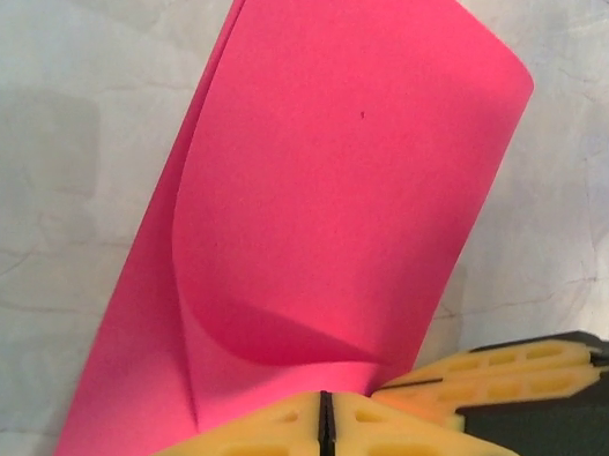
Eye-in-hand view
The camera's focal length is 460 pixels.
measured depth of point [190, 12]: 9.6 cm
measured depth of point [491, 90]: 14.6 cm
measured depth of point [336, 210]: 12.2 cm
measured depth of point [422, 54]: 12.9 cm
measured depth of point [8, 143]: 8.3 cm
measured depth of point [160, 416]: 10.4 cm
